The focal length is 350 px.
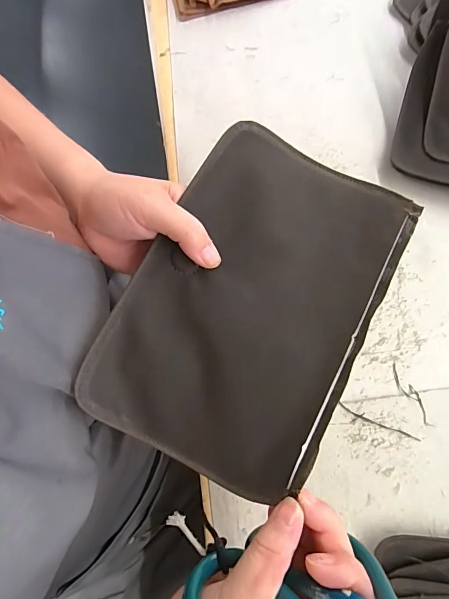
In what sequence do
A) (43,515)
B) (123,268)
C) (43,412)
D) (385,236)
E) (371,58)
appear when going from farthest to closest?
(371,58)
(123,268)
(385,236)
(43,412)
(43,515)

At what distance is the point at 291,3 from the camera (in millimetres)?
428

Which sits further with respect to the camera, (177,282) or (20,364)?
(177,282)

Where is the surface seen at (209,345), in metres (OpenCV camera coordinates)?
(-0.009, 0.030, 0.227)

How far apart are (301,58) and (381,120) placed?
117mm

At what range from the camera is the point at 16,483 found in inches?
7.18

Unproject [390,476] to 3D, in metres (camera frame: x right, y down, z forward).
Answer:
(0.140, 0.149, 0.287)

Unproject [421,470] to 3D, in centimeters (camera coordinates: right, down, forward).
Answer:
(16.7, 14.5, 28.6)

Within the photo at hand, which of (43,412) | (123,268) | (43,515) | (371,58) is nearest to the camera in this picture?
(43,515)

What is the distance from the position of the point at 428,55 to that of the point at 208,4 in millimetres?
258

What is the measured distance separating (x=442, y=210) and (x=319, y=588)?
0.338 meters

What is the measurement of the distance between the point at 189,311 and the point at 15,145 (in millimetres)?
148

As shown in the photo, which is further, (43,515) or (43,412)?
(43,412)

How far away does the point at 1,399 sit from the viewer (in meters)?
0.189

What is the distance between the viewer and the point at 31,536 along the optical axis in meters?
0.181

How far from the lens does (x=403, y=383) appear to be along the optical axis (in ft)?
1.002

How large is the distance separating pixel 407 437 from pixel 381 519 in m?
0.069

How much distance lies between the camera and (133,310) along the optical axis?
228 millimetres

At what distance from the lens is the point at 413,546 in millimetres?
261

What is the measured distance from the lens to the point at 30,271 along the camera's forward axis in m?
0.204

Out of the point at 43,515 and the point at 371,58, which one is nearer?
the point at 43,515

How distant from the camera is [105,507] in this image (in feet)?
0.909
